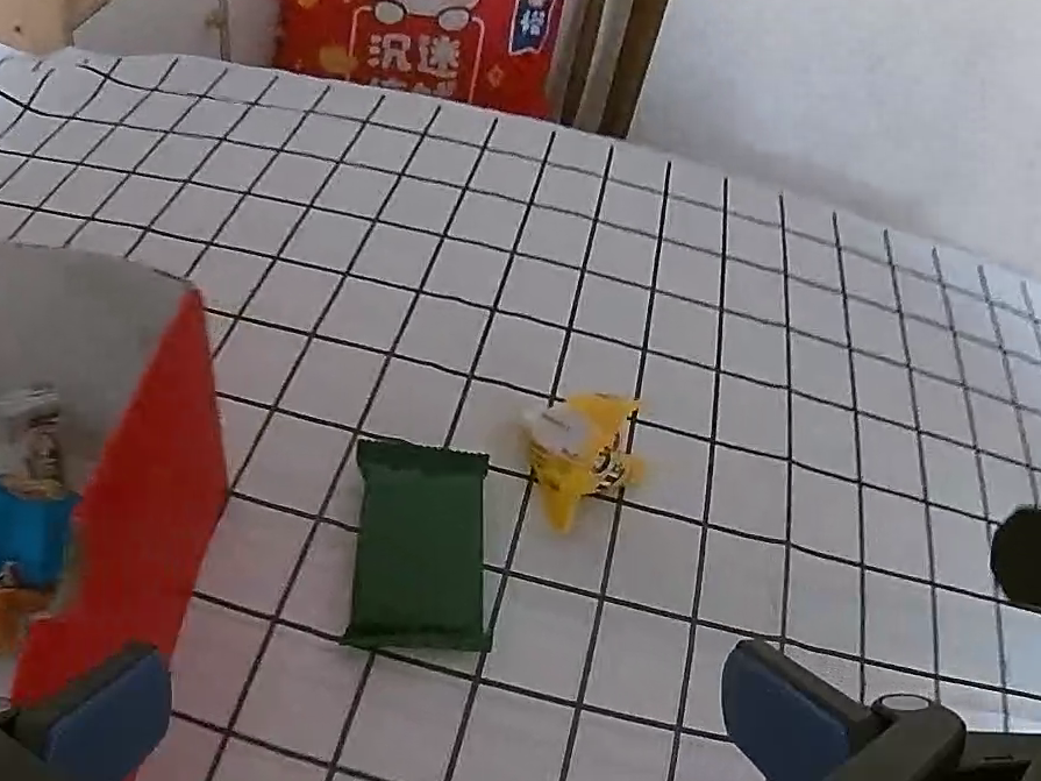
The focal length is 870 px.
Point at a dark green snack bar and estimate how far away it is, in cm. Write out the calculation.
Pixel: (421, 513)
Edge pixels: (358, 543), (481, 545)
Span in pixels = sqrt((481 - 358)^2 + (545 - 543)^2) = 123 px
Physical span: about 4.6 cm
Distance = focal length * physical span / span in pixels = 870 * 4.6 / 123 = 32.5 cm
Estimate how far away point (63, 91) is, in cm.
51.5
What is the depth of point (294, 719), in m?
0.284
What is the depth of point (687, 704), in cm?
30.0
